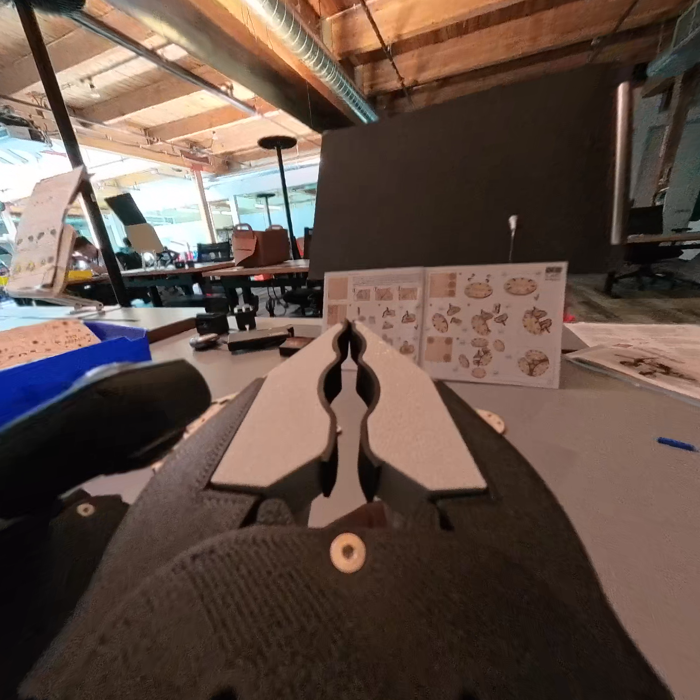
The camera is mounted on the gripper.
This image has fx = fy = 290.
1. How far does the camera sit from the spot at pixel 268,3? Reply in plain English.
That's 2.3 m.
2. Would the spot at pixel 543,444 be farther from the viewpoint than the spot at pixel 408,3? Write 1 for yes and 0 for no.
0
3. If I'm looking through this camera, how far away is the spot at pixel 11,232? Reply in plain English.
4.3 m.
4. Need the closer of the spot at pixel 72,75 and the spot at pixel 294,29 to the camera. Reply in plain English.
The spot at pixel 294,29 is closer to the camera.
